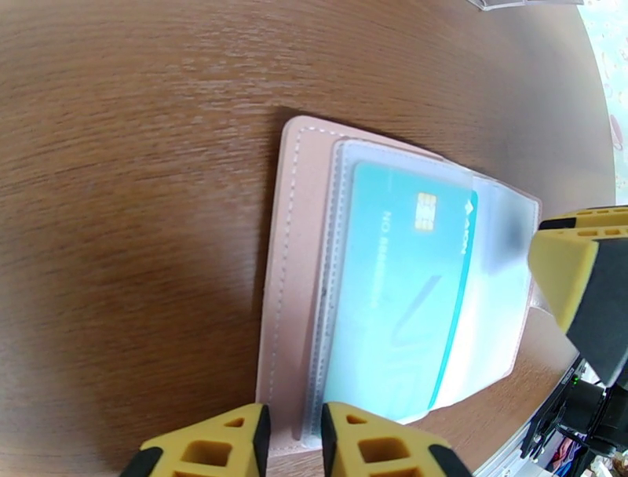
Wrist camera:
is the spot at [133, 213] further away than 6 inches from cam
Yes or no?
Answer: no
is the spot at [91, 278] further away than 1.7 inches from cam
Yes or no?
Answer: yes
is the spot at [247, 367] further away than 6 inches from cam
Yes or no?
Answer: no
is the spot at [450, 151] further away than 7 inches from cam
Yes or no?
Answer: no
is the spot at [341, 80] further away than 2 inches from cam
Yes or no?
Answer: yes
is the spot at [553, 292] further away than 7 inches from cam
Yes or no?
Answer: no
